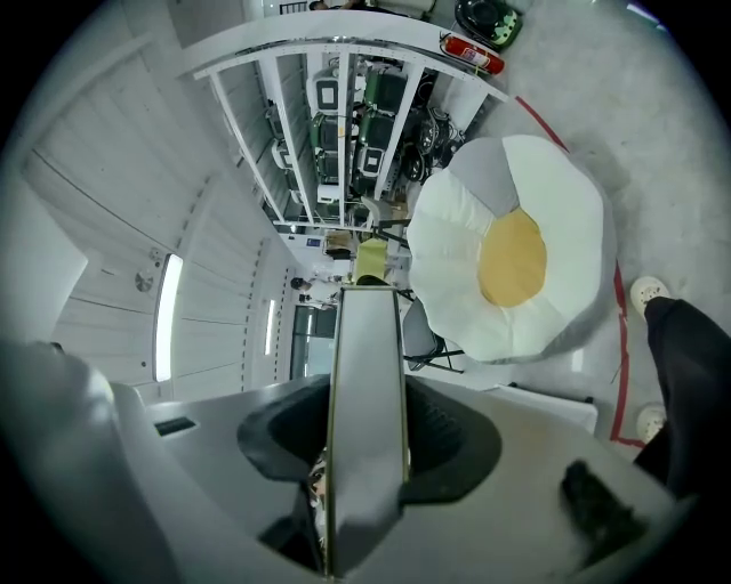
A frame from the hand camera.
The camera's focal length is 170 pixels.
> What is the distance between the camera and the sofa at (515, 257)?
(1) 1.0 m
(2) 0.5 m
2
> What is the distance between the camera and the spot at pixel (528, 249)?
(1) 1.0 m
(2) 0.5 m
2
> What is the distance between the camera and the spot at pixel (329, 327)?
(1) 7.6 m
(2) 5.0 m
2
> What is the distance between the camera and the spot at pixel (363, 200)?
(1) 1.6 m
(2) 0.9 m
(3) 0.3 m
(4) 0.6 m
1
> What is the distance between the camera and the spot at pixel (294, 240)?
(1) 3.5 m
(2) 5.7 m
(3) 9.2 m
2
